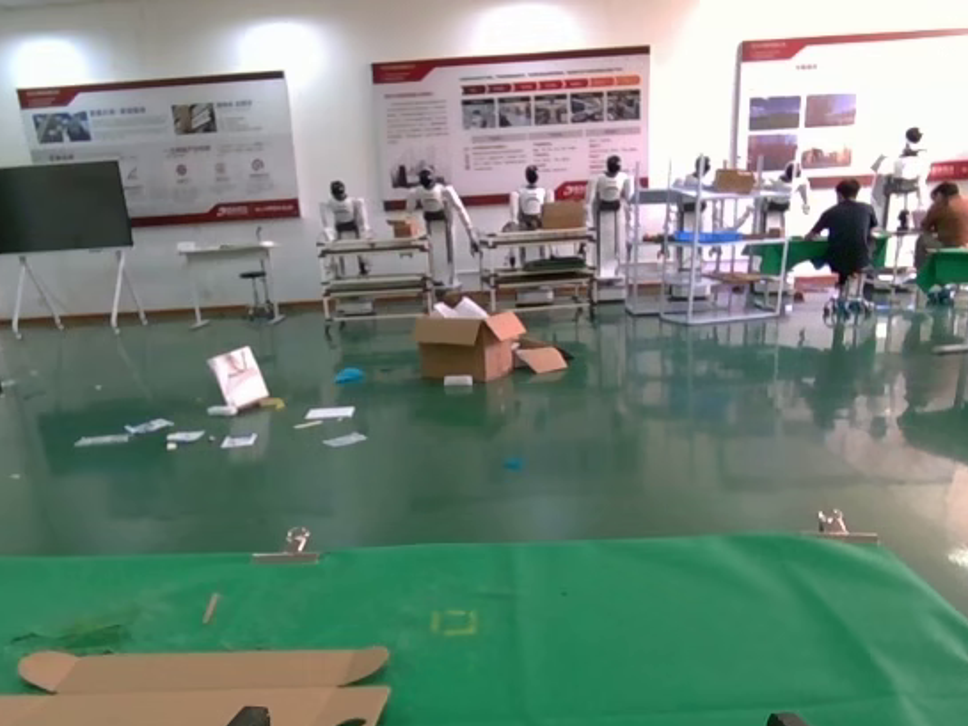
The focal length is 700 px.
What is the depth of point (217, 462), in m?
3.39
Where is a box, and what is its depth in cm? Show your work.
Position in the image: (455, 347)
Opposite edges: (420, 350), (512, 346)
Span in the image = √((512 - 420)² + (350 - 346)²) = 92 px
Physical span ≈ 58.7 cm
Distance from the camera = focal length · physical span / span in the image = 700 · 58.7 / 92 = 446.6 cm
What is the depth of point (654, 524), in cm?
269.0
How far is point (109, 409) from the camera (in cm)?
429.4
